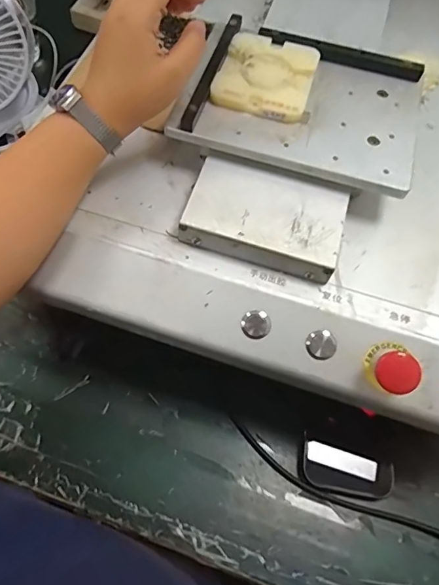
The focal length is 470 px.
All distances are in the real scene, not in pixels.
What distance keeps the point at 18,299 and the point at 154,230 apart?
20.8 cm

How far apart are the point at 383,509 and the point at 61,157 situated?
401 millimetres

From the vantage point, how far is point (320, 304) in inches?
13.96

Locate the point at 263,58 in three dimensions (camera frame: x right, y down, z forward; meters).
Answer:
(0.039, -0.209, 0.407)

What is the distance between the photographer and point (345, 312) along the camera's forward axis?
0.353 meters

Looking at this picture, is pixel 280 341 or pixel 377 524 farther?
pixel 377 524

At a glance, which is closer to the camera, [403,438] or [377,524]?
[377,524]

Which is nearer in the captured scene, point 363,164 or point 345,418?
point 363,164

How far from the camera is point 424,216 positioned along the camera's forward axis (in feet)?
1.302

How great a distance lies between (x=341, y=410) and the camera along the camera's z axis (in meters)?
0.498

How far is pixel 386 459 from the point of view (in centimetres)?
47.3

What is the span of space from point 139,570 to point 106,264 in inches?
8.11

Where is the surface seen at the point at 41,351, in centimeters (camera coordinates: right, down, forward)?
(-18.0, 5.9, 46.5)

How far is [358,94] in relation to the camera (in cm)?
40.5

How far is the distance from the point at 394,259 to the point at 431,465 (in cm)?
21.4

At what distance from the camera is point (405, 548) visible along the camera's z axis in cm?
42.4

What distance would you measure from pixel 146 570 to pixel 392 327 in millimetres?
230

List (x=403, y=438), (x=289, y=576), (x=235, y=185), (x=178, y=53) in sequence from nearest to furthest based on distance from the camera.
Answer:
(x=178, y=53), (x=235, y=185), (x=289, y=576), (x=403, y=438)

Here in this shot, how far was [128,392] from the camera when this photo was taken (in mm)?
459

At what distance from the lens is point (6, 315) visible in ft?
1.570

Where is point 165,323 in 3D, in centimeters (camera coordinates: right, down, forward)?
(-4.2, 2.3, 36.2)

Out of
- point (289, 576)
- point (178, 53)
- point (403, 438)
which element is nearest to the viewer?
point (178, 53)

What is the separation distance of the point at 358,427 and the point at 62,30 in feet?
2.286
